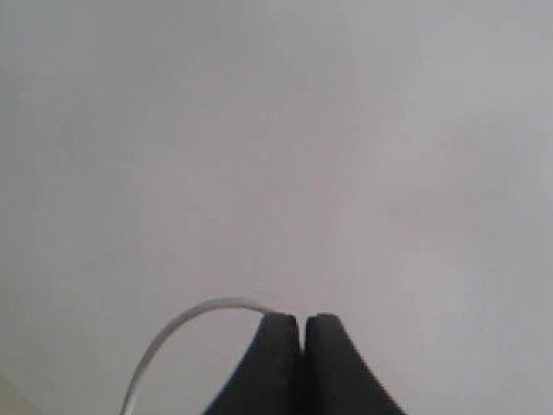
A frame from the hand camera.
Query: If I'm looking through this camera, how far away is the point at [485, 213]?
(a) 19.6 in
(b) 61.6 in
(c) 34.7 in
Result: (a)
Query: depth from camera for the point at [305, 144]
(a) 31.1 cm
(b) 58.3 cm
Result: (b)
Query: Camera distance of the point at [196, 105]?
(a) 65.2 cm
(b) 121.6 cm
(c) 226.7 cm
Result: (a)
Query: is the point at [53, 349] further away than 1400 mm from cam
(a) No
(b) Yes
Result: (a)
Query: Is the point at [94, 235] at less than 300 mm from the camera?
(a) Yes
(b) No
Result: (b)
